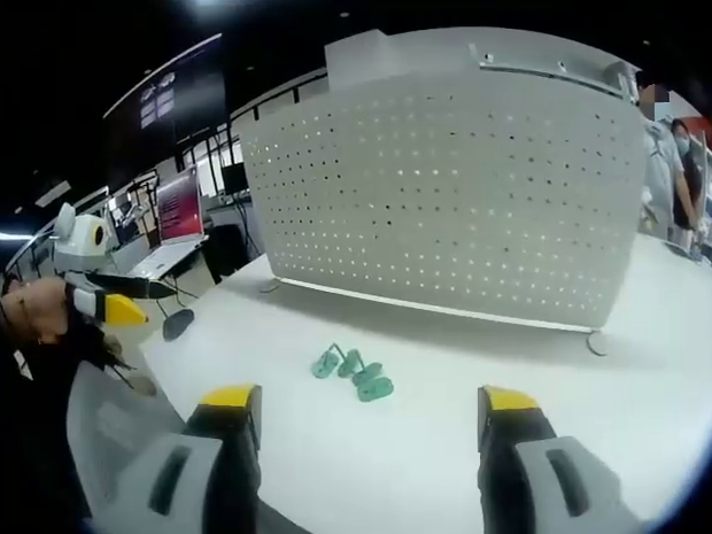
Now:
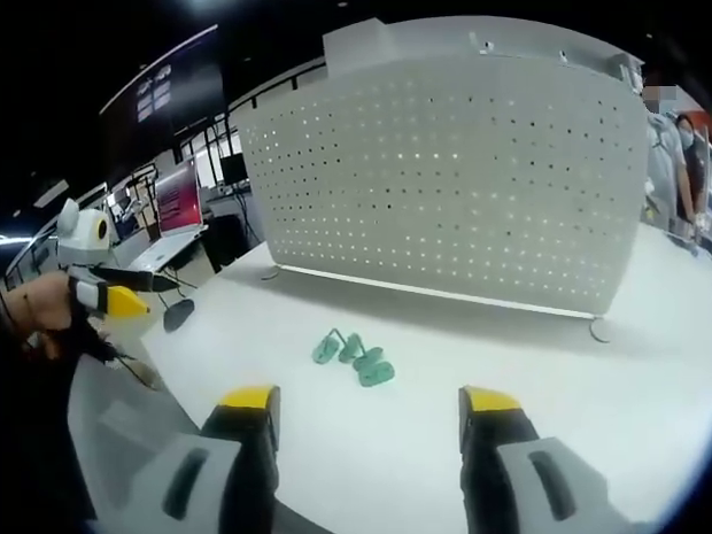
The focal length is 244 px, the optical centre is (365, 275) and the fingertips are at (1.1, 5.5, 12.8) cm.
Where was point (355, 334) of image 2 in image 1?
[355, 349]
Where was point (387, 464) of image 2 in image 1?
[386, 476]
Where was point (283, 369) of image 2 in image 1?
[281, 381]
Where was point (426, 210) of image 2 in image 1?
[425, 226]
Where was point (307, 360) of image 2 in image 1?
[306, 373]
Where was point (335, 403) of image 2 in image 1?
[334, 417]
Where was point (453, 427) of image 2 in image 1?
[467, 430]
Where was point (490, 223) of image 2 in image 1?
[489, 239]
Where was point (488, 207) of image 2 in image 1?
[486, 223]
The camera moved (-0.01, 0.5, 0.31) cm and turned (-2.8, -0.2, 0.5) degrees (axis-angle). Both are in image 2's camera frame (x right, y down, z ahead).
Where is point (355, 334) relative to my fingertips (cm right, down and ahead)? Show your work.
Same point in image 1: (355, 349)
Lens distortion: small
Corrected for the turn = (355, 349) rotated by (2.8, 0.2, -0.5) degrees = (357, 336)
Disparity in x = 357 - 355 = 2 px, too small to triangulate
Depth by eye ≈ 35.4 cm
Right of the camera = (x - centre x) * depth / focal length = (355 - 365) * 35.4 / 244 = -1.5 cm
Down from the camera = (y - centre y) * depth / focal length = (334 - 275) * 35.4 / 244 = 8.6 cm
Offset = (right, down, depth) - fingertips = (-1.5, 8.6, 35.4) - (1.1, 5.5, 12.8) = (-2.6, 3.1, 22.6) cm
Between the fingers? no
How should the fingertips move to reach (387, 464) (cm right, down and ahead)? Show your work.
Same point in image 1: (386, 476)
Lens distortion: too large to triangulate
Depth by eye ≈ 18.8 cm
Right of the camera ≈ 2.1 cm
Down from the camera ≈ 18.9 cm
Offset = (right, down, depth) - fingertips = (2.1, 18.9, 18.8) - (1.1, 5.5, 12.8) = (1.0, 13.4, 6.0) cm
Between the fingers? no
